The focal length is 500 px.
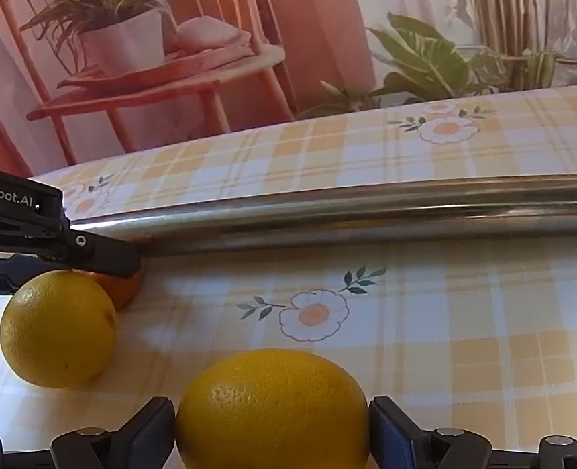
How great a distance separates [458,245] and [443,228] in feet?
0.047

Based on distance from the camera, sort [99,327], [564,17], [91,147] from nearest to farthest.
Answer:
[99,327], [564,17], [91,147]

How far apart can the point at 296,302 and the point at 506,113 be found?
8.02 inches

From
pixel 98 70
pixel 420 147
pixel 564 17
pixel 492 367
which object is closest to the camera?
pixel 492 367

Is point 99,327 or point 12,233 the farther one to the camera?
point 99,327

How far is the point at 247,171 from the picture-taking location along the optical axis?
1.099ft

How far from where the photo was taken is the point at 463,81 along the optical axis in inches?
22.76

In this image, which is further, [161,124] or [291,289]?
[161,124]

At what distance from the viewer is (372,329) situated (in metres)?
0.205

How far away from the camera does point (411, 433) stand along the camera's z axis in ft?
0.323

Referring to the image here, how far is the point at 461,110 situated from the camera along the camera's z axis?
1.079 feet

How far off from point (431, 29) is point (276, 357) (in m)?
0.540

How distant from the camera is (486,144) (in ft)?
0.945

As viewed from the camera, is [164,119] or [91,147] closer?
[164,119]

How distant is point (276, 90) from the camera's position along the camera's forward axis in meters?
0.669

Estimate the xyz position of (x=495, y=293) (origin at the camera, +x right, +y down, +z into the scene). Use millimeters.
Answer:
(88, 23, 200)

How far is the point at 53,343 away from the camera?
0.196m

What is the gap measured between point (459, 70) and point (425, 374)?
19.43 inches

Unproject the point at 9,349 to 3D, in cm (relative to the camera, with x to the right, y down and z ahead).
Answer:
(-13.0, 5.1, 20.4)

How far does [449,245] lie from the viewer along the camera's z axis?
22.8 centimetres

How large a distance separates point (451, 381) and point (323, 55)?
530 mm

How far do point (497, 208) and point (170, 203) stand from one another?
0.686 feet

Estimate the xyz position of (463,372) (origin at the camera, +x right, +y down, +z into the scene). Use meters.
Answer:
(0.067, 0.051, 0.177)
